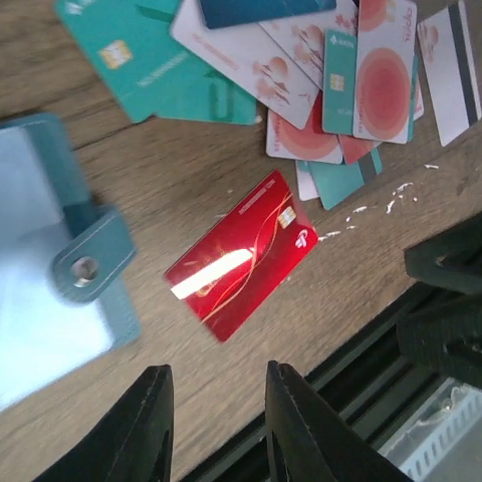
If y grows downward from the top of the photo, does the teal card at pixel column 337, row 181 have a smaller y than the white card at pixel column 241, row 52?
=> No.
If the photo were a map with north at the top, would the teal card at pixel column 337, row 181 be south of the white card at pixel column 241, row 52?
=> Yes.
With the picture turned half a revolution, where would the gripper lie relative to the teal card at pixel column 337, row 181, left or right?
=> Right.
Loading items starting from the right side of the image, is the white card at pixel column 241, row 52 loaded before or after the teal card at pixel column 337, row 181?
=> After.
